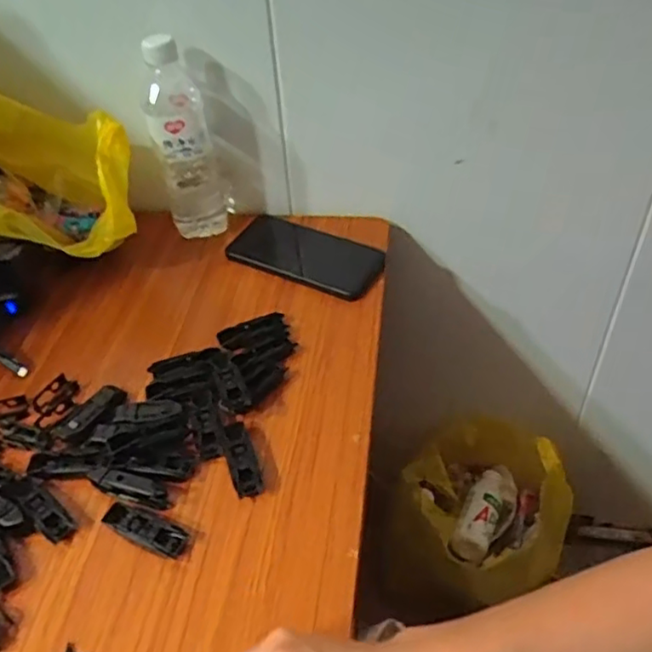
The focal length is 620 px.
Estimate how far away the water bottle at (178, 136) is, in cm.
67.1
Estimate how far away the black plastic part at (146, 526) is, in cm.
45.3
